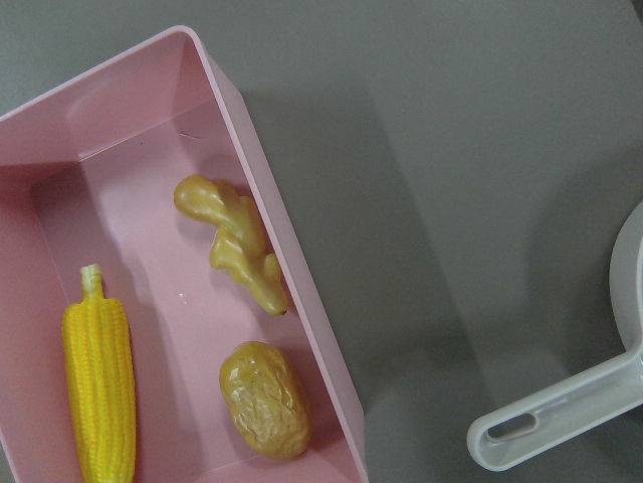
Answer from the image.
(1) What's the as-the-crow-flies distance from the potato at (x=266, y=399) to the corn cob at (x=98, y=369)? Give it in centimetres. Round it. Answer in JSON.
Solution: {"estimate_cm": 14}
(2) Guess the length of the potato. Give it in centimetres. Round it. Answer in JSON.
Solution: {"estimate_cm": 9}
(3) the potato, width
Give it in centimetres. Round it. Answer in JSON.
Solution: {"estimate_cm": 6}
